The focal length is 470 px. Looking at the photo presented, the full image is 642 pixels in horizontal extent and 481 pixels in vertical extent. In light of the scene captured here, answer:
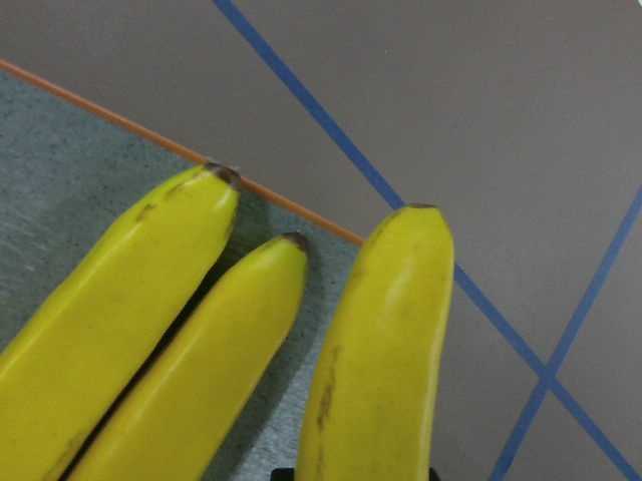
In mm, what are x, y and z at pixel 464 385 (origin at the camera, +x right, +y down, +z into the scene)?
(89, 88, 287)

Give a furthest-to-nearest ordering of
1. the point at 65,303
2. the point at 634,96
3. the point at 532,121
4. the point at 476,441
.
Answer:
the point at 634,96 > the point at 532,121 > the point at 476,441 > the point at 65,303

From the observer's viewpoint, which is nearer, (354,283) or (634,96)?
(354,283)

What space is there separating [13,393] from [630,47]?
0.550m

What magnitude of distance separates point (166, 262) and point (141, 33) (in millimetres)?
154

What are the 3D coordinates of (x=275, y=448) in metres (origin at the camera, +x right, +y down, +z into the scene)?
(-0.018, 0.081, 0.182)

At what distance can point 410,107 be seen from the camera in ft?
1.027

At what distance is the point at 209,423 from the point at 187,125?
6.14 inches

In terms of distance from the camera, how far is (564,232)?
0.353 m

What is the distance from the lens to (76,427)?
0.136m

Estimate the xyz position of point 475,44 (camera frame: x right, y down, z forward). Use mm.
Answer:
(118, -151, 353)

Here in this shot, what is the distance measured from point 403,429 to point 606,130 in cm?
37.8

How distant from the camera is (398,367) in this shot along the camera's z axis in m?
0.144

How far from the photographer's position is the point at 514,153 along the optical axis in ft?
1.138

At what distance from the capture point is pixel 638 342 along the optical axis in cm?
36.4

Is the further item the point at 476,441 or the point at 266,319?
the point at 476,441

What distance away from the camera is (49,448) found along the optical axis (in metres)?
0.132

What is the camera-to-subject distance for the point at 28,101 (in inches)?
6.70

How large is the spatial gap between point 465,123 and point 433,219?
0.601 feet

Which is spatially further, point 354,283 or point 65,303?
point 354,283

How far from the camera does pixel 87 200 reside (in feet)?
0.567

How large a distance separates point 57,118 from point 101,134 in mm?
16

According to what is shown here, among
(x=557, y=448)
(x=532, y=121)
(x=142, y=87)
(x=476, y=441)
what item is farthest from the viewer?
(x=532, y=121)
